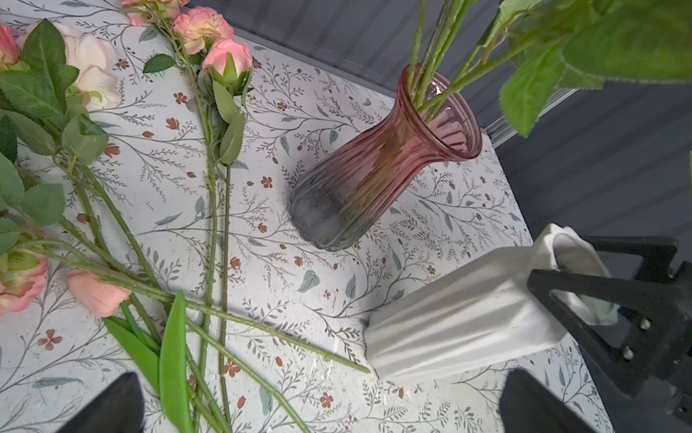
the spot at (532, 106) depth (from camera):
13.7cm
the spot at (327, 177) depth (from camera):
39.8cm
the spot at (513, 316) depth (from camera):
29.5cm
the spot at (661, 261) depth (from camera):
28.6cm
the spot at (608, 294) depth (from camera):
23.8cm
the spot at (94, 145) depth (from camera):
30.0cm
